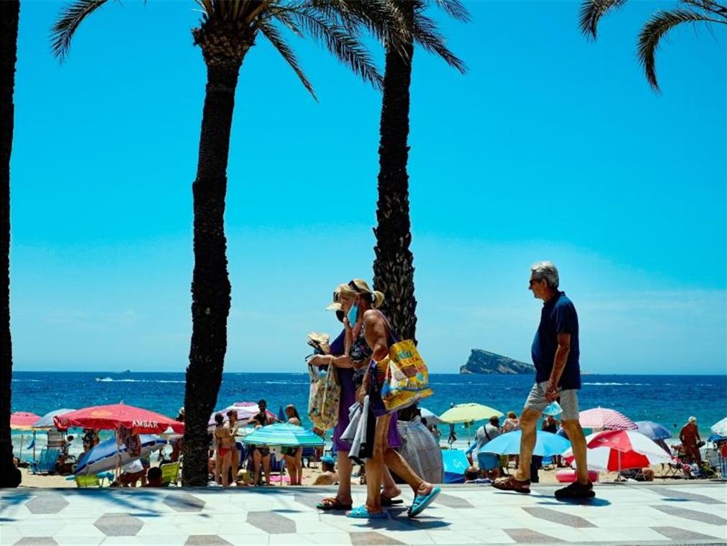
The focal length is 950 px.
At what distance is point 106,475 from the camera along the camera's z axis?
57.3ft

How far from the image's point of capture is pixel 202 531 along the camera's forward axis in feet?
19.9

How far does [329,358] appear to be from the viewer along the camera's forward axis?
6.70 m

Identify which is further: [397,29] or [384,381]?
[397,29]

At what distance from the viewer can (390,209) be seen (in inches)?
552

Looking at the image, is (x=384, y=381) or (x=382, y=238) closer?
(x=384, y=381)

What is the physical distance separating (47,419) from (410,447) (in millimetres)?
17103

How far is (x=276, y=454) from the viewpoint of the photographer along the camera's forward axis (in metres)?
21.4

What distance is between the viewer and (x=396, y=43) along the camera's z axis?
41.4 ft

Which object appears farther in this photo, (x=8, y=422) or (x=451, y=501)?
(x=8, y=422)

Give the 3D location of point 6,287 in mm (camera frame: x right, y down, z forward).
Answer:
(-3931, 154, 10400)

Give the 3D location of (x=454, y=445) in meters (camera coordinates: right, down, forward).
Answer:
(3.23, 6.12, 33.53)

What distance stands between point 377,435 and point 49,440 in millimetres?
21179

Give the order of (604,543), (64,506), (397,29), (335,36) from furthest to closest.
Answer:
(335,36) > (397,29) > (64,506) > (604,543)

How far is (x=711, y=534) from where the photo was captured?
605cm

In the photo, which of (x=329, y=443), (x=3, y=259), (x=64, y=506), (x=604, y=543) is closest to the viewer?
(x=604, y=543)

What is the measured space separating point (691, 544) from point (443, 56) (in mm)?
10014

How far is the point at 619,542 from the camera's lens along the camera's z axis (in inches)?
224

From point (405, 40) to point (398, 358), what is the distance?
6889 millimetres

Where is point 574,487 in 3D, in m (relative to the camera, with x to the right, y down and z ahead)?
(1.70, 1.72, 7.60)

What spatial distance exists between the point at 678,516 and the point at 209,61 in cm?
858

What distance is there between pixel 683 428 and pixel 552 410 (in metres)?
15.1

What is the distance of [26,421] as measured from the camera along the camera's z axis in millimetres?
26957
